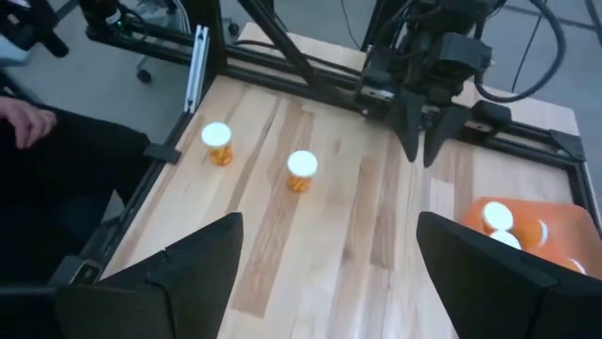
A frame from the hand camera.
Prompt: how far forward must the claw go to be level with the round white cap located at 216,135
(in metres) Number only.
Response: 0.367

Prompt: Please report the left/right offset of the round white cap located at 216,135 from the gripper. (in metres) Number only. Positive means left.
Response: 0.145

